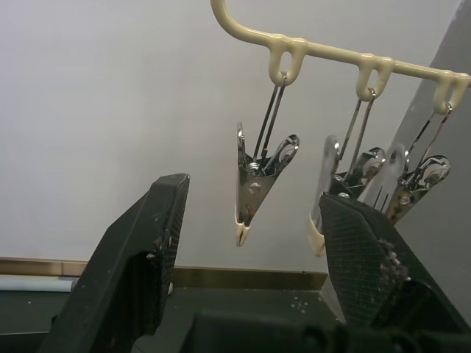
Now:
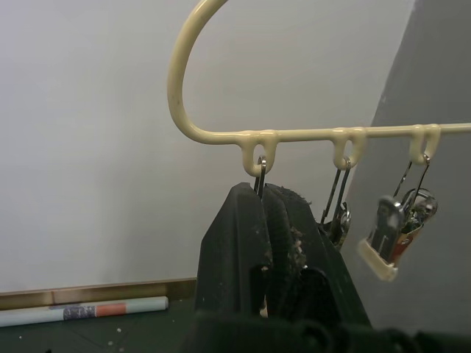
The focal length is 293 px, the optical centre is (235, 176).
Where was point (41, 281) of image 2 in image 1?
[53, 251]
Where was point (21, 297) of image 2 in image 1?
[34, 264]
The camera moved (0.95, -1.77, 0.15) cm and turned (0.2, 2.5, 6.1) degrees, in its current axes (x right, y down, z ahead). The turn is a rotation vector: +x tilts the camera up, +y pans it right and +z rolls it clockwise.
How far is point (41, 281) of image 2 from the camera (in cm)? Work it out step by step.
Same point in image 1: (53, 251)
Lens distortion: small
Without the rotation = (53, 251) rotated by (-0.2, -2.5, -6.1) degrees = (44, 274)
Disparity in y = 274 - 281 = -7 px, too small to triangulate
Depth ~ 86.5 cm
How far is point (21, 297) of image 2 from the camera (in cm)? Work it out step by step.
Same point in image 1: (34, 264)
Lens distortion: small
Without the rotation = (34, 264) rotated by (-0.2, -2.5, -6.1) degrees = (25, 290)
Disparity in y = 290 - 297 = -7 px, too small to triangulate
Depth ~ 87.3 cm
